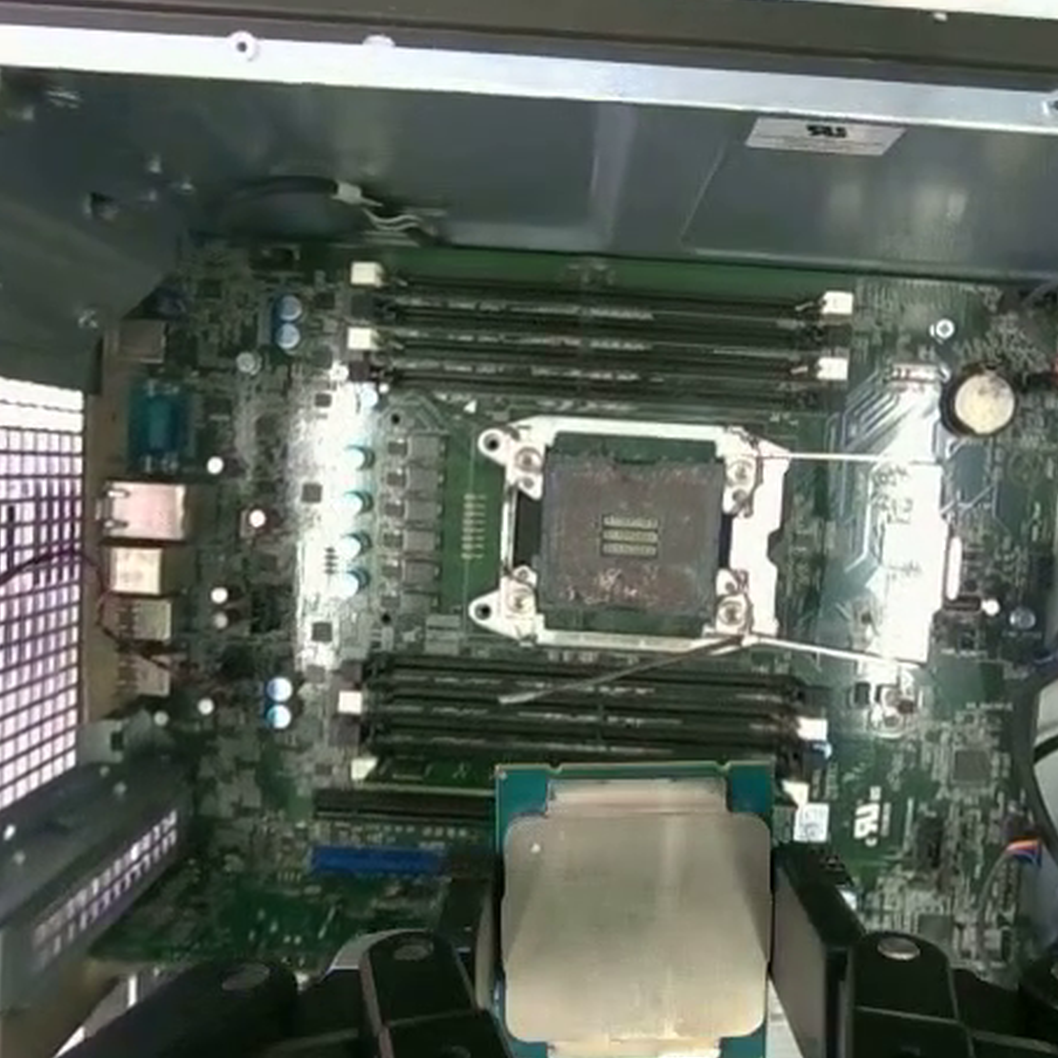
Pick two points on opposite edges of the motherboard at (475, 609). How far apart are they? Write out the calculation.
True size ≈ 30.7 cm
Edges: (111, 604), (1043, 619)
Apparent size = √((1043 − 111)² + (619 − 604)²) = 932 px
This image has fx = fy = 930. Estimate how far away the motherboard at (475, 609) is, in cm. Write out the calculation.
Distance = focal length × true size ÷ apparent size = 930 × 30.7 ÷ 932 = 30.6 cm
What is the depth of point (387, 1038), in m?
0.088
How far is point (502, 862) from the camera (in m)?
0.143
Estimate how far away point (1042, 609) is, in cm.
31.5
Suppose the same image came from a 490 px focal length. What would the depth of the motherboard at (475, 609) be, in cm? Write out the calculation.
Distance = focal length × true size ÷ apparent size = 490 × 30.7 ÷ 932 = 16.1 cm
